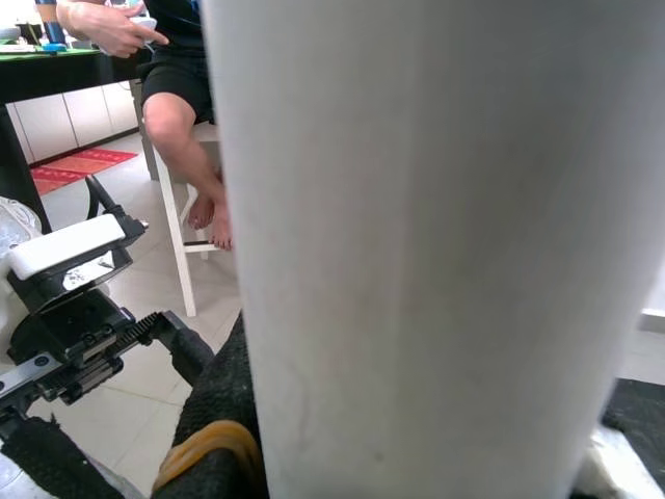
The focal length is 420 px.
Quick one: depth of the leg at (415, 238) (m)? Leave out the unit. 0.047
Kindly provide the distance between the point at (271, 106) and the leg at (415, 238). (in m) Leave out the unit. 0.023
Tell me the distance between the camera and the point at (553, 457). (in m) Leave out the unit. 0.061
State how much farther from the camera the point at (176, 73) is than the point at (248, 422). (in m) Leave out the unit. 0.944
